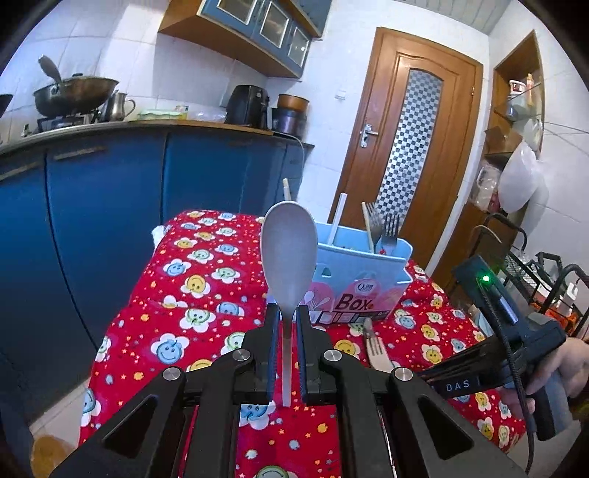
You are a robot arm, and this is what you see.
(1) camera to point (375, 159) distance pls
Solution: It's 141.4 cm away.
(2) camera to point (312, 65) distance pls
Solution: It's 130.5 cm away.
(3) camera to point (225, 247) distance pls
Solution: It's 38.2 cm away.
